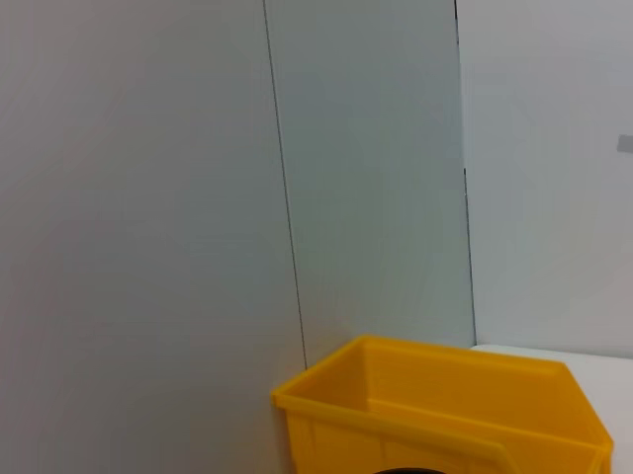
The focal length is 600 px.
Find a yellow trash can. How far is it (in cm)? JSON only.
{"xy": [435, 399], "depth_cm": 53.1}
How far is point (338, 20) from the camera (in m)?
0.532
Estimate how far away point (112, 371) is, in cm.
34.3
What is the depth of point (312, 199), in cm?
50.6
